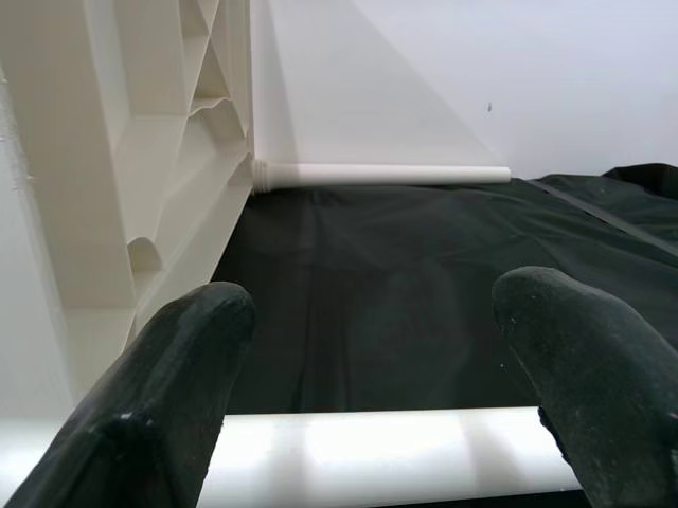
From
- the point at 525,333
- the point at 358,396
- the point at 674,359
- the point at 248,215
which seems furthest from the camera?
the point at 248,215

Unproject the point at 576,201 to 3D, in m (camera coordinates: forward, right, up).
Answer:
(0.572, 0.322, 0.063)

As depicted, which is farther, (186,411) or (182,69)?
(182,69)

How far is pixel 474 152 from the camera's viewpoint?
0.694m

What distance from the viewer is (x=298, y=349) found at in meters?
0.257

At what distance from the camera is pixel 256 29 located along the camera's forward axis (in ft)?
2.011

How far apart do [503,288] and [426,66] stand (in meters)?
0.629

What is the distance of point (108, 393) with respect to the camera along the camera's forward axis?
6.1cm

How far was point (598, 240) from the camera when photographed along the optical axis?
1.363 ft

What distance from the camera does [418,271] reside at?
0.358 meters

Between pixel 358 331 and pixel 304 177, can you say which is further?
pixel 304 177

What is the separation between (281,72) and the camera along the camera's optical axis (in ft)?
2.087

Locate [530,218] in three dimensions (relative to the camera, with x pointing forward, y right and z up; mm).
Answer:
(483, 218, 34)

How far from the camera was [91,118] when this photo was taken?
0.154 metres

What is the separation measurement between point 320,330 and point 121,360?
0.215 meters

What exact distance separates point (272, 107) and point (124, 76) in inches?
16.32

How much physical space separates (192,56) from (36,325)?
0.215 m

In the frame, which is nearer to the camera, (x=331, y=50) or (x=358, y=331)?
(x=358, y=331)

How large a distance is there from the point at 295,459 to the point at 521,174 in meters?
0.664

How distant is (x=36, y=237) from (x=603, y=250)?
42.5cm

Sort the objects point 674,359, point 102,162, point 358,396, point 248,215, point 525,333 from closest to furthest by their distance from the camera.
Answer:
point 674,359
point 525,333
point 102,162
point 358,396
point 248,215

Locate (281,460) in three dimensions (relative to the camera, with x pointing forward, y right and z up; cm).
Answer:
(16.6, -2.2, -8.3)

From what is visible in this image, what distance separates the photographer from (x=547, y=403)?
80 mm
